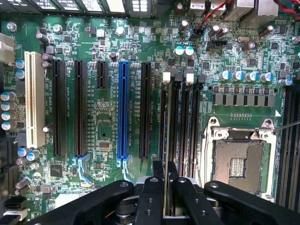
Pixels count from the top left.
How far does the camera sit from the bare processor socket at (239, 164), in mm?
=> ~186 mm
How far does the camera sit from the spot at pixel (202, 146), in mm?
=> ~184 mm
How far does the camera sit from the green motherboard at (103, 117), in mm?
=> ~180 mm
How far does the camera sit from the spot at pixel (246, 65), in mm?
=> ~179 mm
